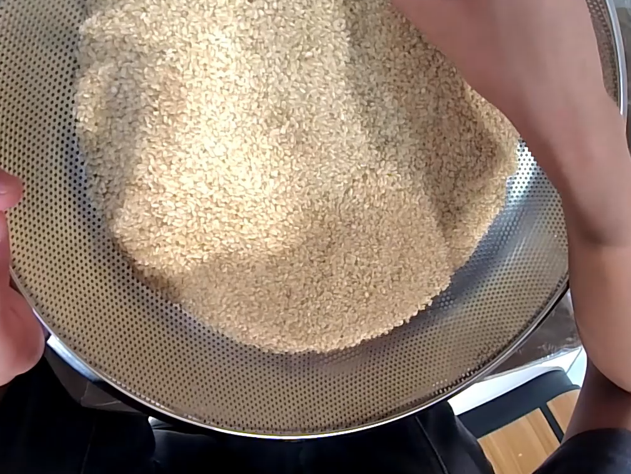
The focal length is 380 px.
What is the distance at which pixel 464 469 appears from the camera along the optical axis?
0.704ft

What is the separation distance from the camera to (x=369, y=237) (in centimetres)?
27.1

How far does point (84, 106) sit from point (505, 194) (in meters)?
0.308

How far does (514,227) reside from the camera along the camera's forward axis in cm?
28.3

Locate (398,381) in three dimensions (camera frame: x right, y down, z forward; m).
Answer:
(0.064, 0.107, 0.269)

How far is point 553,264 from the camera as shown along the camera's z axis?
252 mm

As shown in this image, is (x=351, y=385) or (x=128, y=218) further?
(x=351, y=385)

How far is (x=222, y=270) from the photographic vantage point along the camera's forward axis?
250mm

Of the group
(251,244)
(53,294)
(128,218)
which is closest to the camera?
(53,294)

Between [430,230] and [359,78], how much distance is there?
122 millimetres

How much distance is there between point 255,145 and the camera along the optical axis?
0.229 metres

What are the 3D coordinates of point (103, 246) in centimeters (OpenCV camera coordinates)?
(-12.9, 0.7, 20.9)

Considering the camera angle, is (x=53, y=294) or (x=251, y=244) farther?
(x=251, y=244)

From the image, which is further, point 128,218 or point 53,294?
point 128,218

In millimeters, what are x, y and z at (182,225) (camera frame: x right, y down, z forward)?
(-83, -7, 228)

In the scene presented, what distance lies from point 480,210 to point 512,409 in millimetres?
934

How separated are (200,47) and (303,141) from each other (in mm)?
84

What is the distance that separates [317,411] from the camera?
0.811 feet

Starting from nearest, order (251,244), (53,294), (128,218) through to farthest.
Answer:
1. (53,294)
2. (128,218)
3. (251,244)

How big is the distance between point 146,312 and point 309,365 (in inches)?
5.00

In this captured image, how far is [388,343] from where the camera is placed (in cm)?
29.4

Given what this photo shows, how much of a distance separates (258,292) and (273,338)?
3.8 cm

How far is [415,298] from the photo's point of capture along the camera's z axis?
0.975 ft
